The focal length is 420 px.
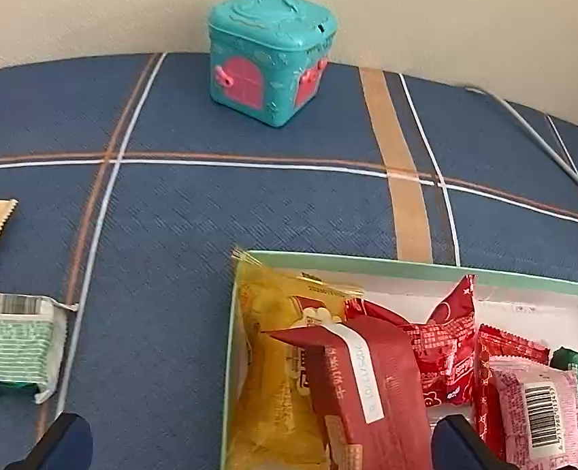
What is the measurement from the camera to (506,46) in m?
0.370

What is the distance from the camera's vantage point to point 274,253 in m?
0.218

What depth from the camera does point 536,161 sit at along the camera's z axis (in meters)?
0.361

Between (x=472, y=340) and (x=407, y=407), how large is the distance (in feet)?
0.223

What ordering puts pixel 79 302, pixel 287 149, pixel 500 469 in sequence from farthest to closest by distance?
1. pixel 287 149
2. pixel 79 302
3. pixel 500 469

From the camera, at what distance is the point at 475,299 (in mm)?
255

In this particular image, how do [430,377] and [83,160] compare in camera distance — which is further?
[83,160]

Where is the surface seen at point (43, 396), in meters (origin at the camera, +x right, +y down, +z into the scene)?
(-0.120, 0.075, 0.167)

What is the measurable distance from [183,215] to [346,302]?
121 mm

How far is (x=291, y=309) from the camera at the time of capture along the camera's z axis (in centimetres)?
17.6

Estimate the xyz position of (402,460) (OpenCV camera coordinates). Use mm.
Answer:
(44, 82, 136)

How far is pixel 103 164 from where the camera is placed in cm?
27.3

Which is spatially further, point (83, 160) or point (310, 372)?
point (83, 160)

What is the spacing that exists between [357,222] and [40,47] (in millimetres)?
355

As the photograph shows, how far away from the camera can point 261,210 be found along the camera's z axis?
10.50 inches

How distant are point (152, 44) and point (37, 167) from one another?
17.5cm

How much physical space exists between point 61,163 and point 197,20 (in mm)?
188

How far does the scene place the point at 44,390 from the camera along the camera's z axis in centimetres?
17.0

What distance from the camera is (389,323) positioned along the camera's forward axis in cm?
17.5

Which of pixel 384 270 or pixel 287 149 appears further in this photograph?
pixel 287 149

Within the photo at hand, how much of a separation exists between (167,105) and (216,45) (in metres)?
0.068

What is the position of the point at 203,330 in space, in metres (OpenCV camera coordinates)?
(-0.046, 0.051, 0.217)

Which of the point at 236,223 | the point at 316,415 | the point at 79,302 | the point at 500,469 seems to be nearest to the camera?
the point at 500,469
